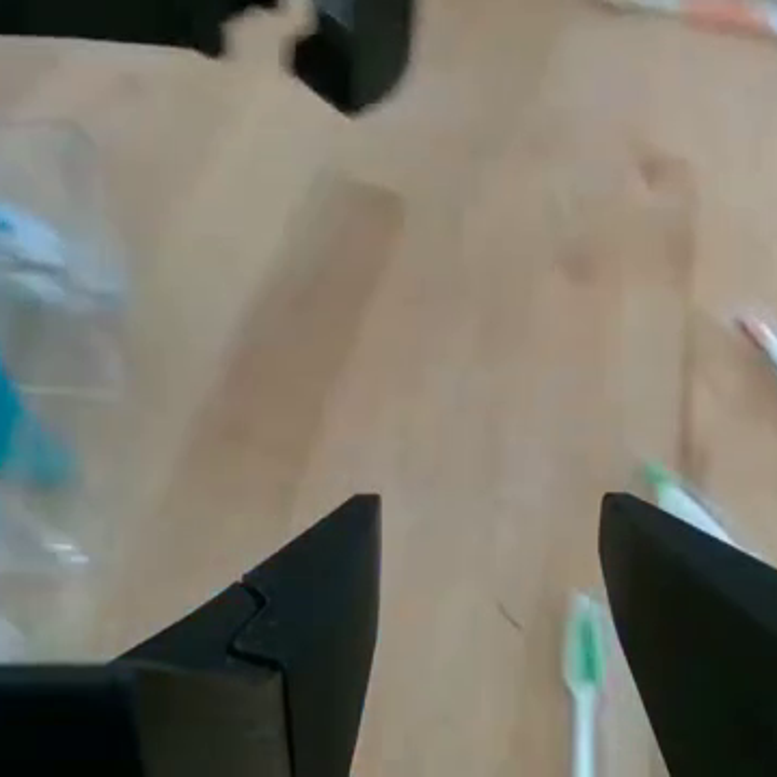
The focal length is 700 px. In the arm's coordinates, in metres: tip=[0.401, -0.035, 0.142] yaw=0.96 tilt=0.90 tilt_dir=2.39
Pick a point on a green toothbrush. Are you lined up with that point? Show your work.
Green toothbrush: pixel (585, 611)
Where the gripper would land if lowered vertically: (384, 670)
Offset right in the picture ≈ 0.071 m
Offset up in the picture ≈ 0.020 m
Picture right, in the arm's axes = (cos(yaw), sin(yaw)) = (cos(0.96), sin(0.96)) = (0.574, 0.819)
Picture up, in the arm's axes = (-sin(yaw), cos(yaw)) = (-0.819, 0.574)
Move = offset right * picture right + offset up * picture up = 0.071 * (0.574, 0.819) + 0.020 * (-0.819, 0.574) = (0.024, 0.070) m
Goal = tip + move = (0.401, -0.035) + (0.024, 0.070) = (0.425, 0.035) m
Distance to move = sqrt(0.024^2 + 0.070^2) = 0.074 m
Lined up (within 0.02 m)? 0.074 >= 0.02, so no
